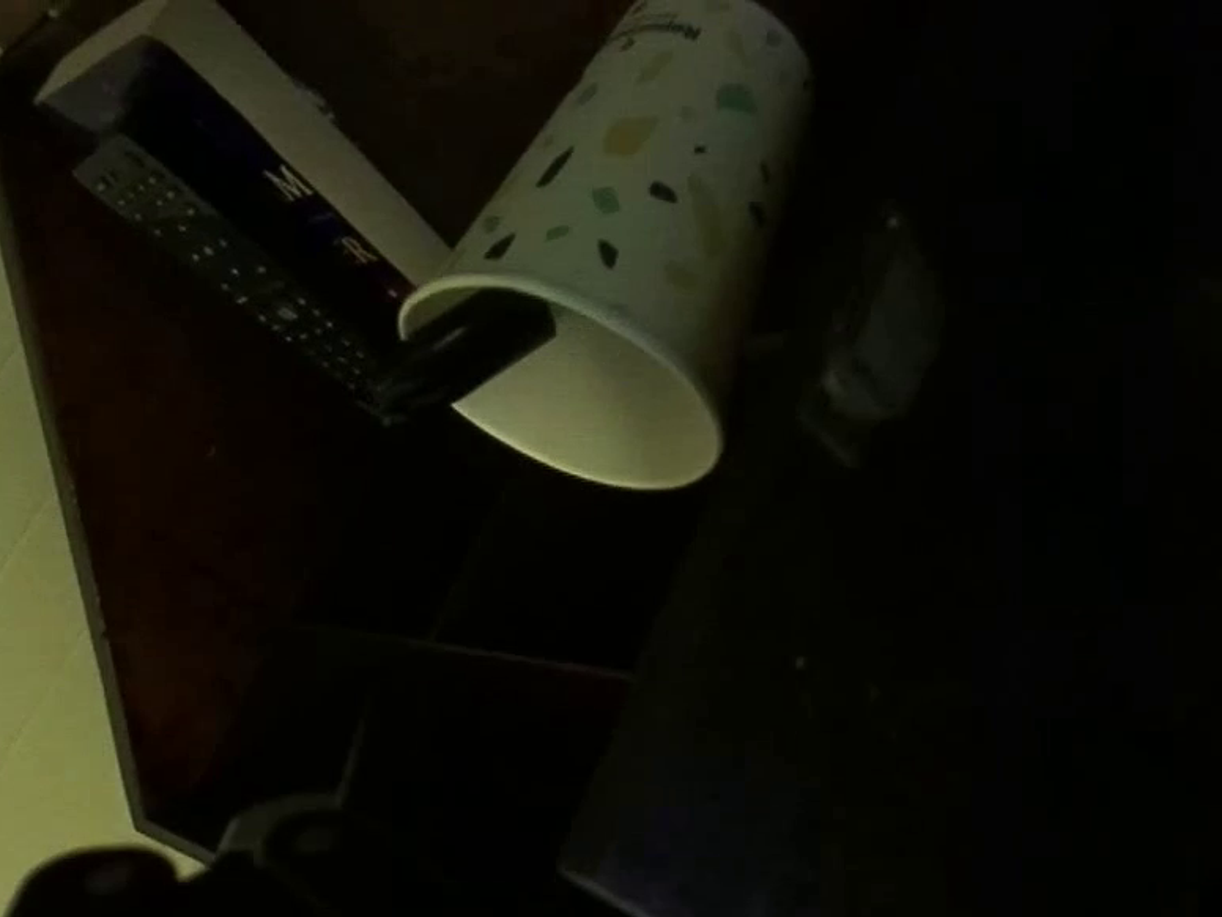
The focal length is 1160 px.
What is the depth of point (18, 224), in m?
0.492
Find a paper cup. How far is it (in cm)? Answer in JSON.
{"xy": [625, 222], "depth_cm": 26.6}
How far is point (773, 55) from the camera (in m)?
0.299
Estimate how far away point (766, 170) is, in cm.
29.3
